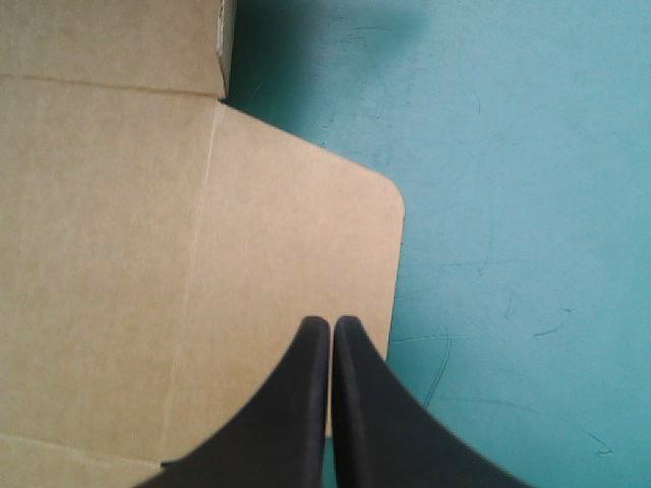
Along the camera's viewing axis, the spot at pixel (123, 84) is 25.7 cm out.
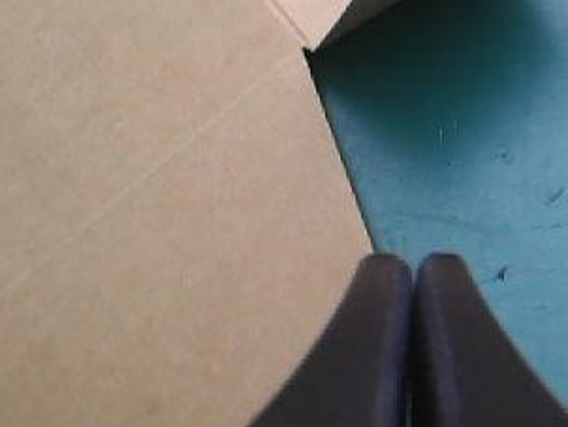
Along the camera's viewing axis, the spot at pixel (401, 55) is 33.8 cm out.
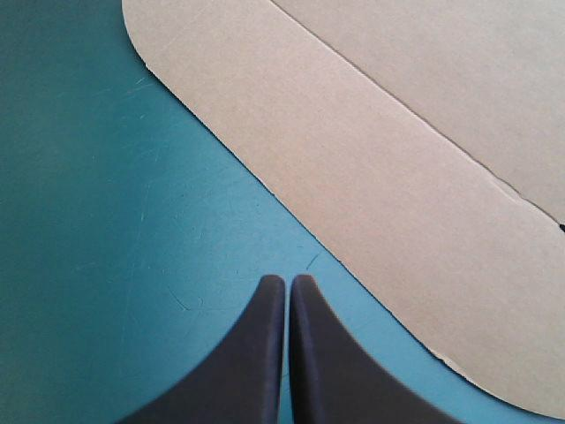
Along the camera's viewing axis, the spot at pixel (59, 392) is 23.4 cm out.
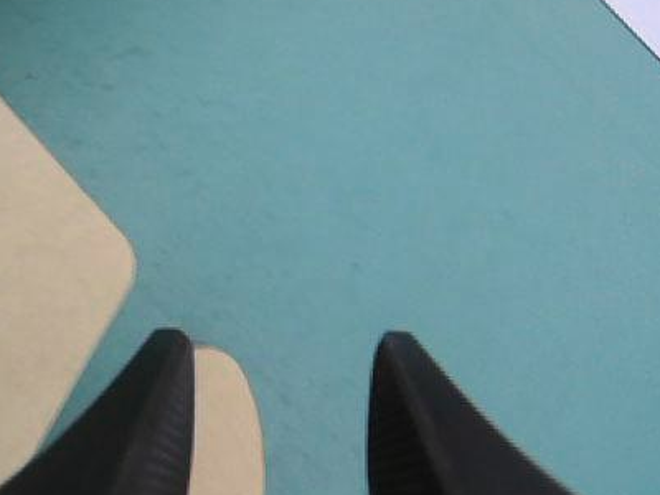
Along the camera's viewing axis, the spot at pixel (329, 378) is 37.5 cm out.
